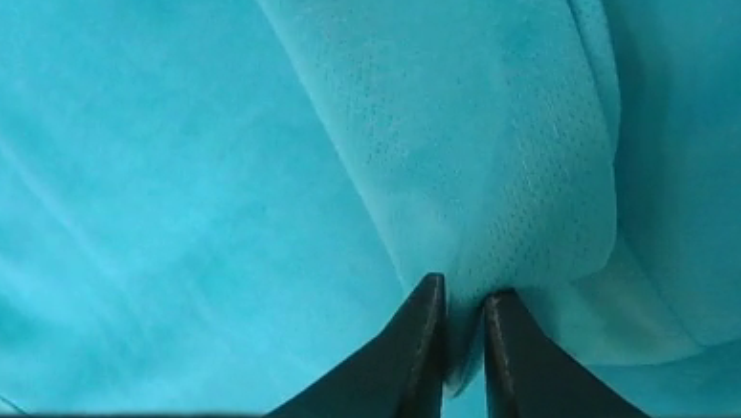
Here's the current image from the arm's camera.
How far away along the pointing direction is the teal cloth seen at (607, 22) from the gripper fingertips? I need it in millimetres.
Around 36 mm forward.

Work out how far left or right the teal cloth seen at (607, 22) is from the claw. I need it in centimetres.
2.7 cm right to line up with the teal cloth seen at (607, 22).

